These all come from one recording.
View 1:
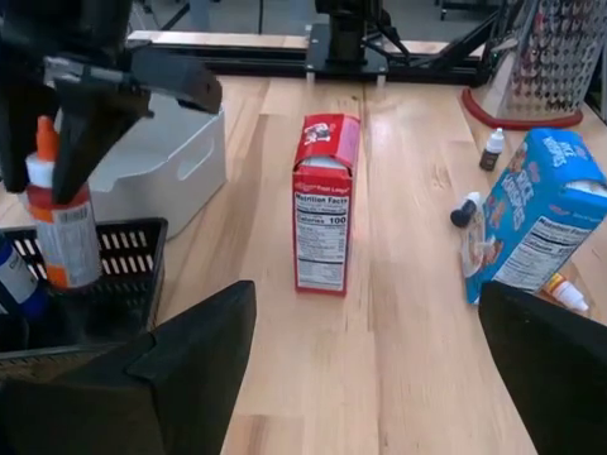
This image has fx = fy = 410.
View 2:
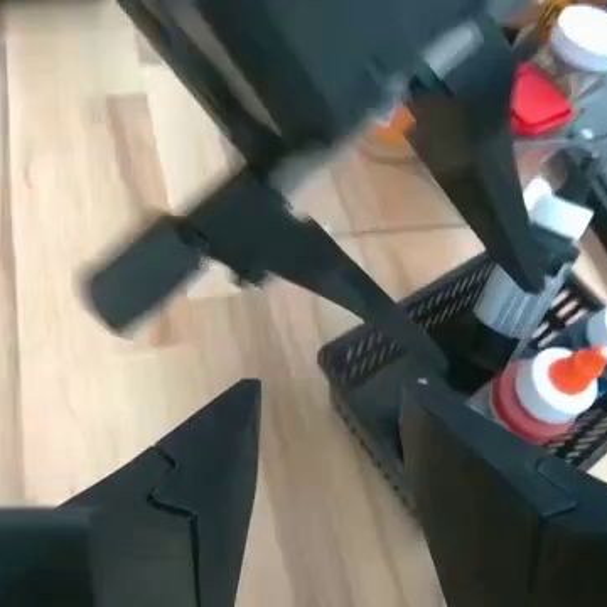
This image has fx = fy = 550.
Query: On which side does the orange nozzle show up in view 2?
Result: right
